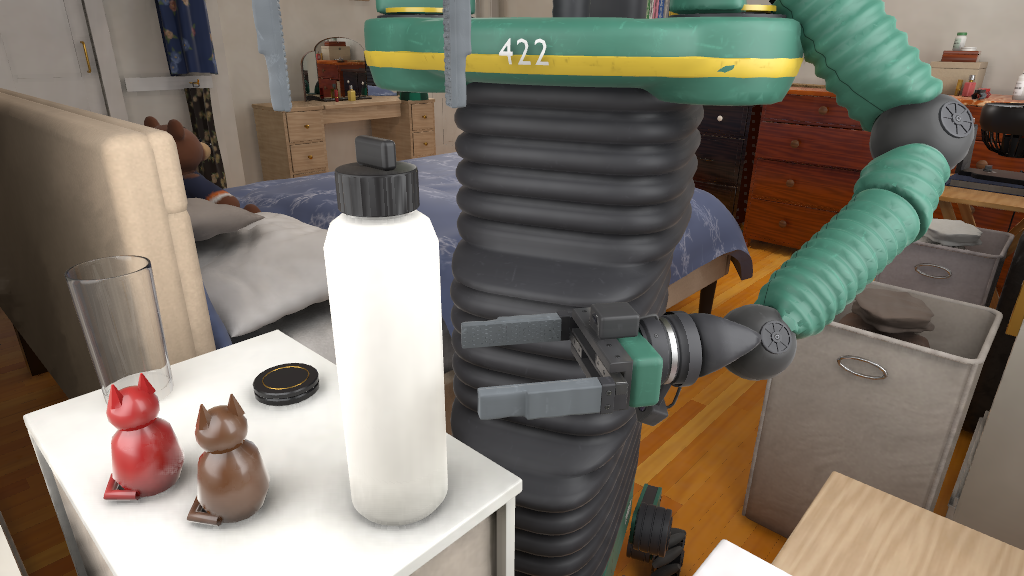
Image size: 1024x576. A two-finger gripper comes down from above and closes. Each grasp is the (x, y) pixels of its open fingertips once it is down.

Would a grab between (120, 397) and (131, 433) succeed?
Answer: Yes

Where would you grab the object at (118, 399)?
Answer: [[109, 436], [161, 386]]

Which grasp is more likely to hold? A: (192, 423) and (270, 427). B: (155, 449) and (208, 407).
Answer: A

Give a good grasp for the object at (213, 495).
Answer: [[173, 447], [267, 418]]

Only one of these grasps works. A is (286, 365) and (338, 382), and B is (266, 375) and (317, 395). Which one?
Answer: B

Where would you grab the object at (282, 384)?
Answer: [[246, 395], [326, 380]]

